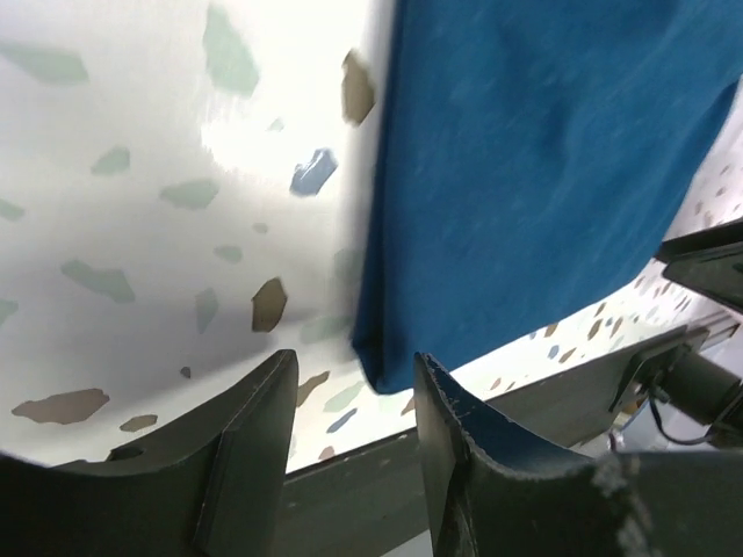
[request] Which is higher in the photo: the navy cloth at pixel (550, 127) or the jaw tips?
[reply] the navy cloth at pixel (550, 127)
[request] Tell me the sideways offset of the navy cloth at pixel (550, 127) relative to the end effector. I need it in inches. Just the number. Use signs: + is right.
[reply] 2.7
